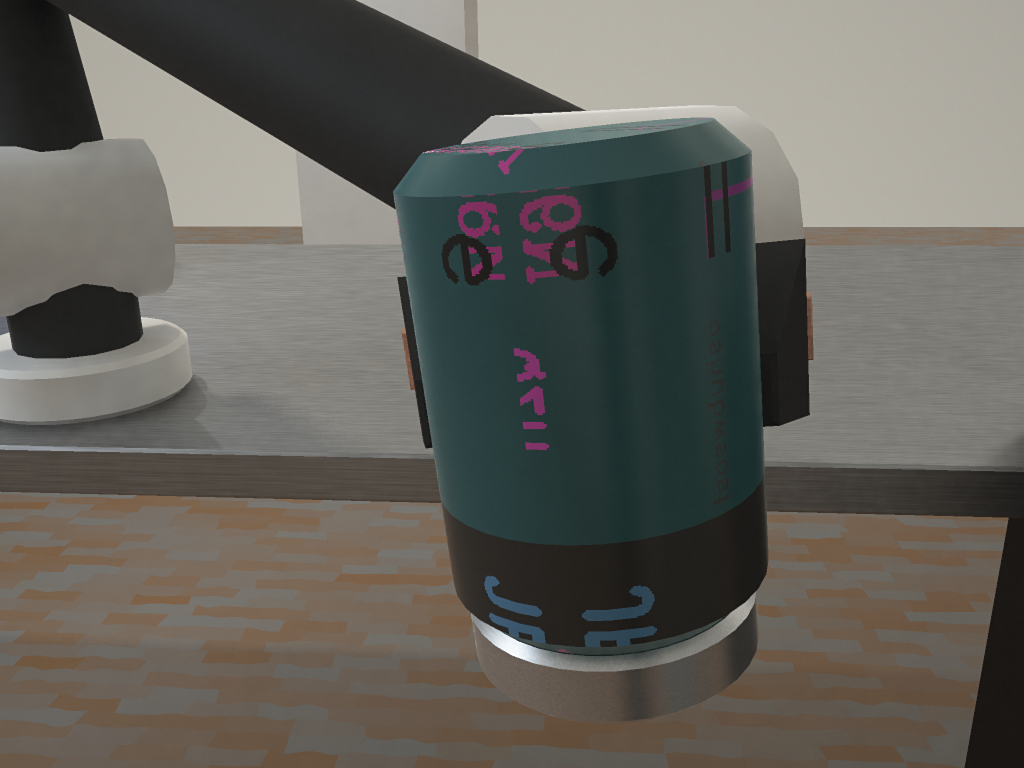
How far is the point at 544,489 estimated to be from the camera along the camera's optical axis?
160 mm

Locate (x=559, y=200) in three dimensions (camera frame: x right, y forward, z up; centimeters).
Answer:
(0.7, 14.4, 2.8)

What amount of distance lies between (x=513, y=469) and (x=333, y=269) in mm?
871

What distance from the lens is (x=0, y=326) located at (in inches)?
31.30

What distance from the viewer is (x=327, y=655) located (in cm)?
149.5

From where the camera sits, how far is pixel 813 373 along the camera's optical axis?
0.647 m

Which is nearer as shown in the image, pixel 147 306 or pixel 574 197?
pixel 574 197

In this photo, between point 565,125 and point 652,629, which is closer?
point 652,629

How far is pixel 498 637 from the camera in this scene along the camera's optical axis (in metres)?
0.185

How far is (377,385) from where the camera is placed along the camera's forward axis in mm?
635

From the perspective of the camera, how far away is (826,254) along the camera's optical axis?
3.414 feet

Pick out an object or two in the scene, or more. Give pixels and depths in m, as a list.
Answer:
- jar (595, 407): 0.154 m

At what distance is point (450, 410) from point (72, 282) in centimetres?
48.3

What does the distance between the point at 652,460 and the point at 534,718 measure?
1.276m

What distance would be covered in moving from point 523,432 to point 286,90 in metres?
0.329

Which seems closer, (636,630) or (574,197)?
(574,197)

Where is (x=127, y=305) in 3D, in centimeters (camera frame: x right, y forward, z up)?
(-25.0, 60.6, 5.1)

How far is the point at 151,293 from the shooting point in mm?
626
